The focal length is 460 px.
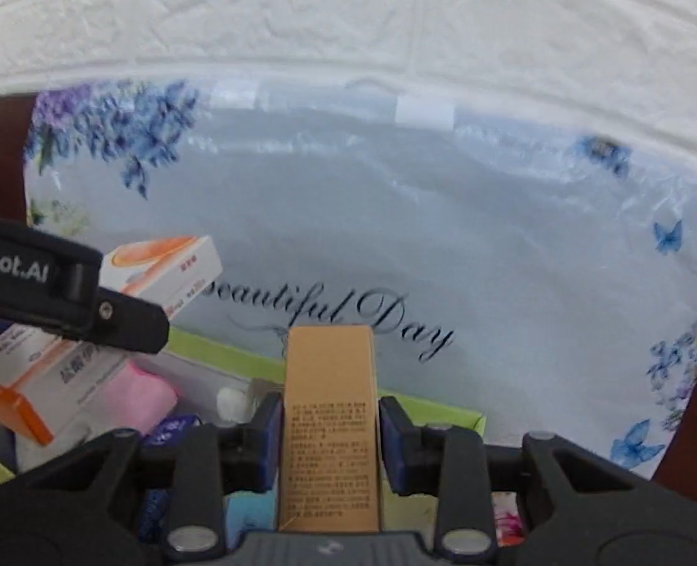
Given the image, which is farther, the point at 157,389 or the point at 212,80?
the point at 157,389

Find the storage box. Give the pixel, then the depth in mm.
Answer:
[446, 409], 253 mm

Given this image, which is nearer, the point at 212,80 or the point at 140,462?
the point at 140,462

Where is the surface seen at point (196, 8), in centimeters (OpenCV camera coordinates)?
(-9.6, -17.9, 25.4)

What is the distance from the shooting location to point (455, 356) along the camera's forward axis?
9.80 inches

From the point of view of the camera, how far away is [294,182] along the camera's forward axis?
247 mm

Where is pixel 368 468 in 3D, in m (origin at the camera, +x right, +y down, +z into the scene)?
(0.005, 0.048, 0.115)

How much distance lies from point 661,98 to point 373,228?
0.591 feet

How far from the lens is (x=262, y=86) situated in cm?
24.1

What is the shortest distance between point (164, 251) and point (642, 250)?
0.760 ft

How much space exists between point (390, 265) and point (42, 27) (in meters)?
0.352

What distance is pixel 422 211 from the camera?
0.763ft

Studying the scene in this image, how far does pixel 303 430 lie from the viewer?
0.125m

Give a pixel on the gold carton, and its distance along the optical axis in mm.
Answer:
[329,431], 125 mm

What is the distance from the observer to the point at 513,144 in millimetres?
212

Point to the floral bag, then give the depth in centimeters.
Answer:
[454,236], 23.1 centimeters

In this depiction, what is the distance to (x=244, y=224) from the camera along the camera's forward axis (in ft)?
0.859

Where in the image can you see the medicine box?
[89, 349]

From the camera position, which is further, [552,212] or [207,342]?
[207,342]

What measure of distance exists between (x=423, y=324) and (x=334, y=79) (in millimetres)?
144

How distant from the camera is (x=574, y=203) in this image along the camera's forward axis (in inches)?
8.28
